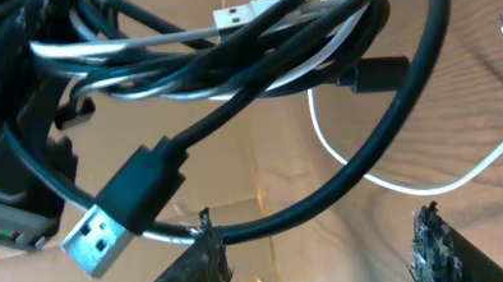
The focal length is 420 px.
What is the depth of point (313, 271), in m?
0.610
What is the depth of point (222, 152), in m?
0.912
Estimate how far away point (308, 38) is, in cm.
11.0
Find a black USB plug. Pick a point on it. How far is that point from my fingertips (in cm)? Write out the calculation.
Where the fingertips would meet: pixel (305, 262), depth: about 9.5 cm
Black USB plug: pixel (141, 188), depth: about 9.7 cm
Forward = object depth - fingertip depth = 9.7 - 9.5 = 0.2 cm
Right of the fingertips: about -3.9 cm
Down from the fingertips: about -1.6 cm
Total distance = sqrt(forward^2 + right^2 + down^2) = sqrt(0.2^2 + (-3.9)^2 + (-1.6)^2) = 4.2 cm
